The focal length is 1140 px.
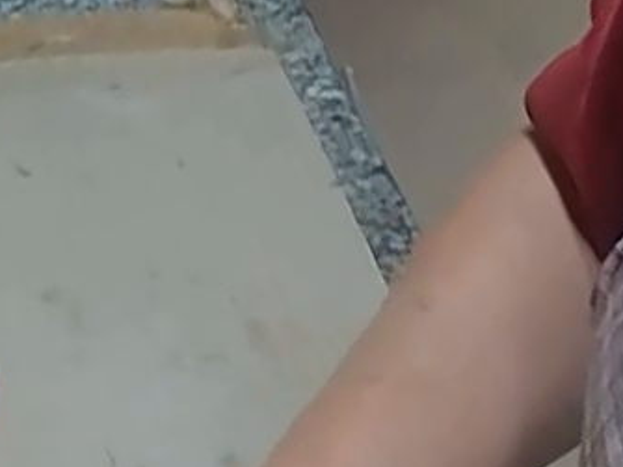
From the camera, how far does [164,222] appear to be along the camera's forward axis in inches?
17.62

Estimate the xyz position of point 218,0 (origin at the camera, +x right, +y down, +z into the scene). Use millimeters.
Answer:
(-49, -118, 597)

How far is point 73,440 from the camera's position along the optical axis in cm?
34.5

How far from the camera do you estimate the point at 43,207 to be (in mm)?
451

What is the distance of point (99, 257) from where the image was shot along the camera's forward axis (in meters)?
0.422

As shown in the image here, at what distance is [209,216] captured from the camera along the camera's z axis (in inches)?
18.06

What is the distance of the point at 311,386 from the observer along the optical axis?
0.380 meters

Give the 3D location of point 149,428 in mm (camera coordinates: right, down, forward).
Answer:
(-51, 62, 355)

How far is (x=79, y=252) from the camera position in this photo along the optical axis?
0.427m

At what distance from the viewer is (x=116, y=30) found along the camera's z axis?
57.9 centimetres

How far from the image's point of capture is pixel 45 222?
1.456 feet
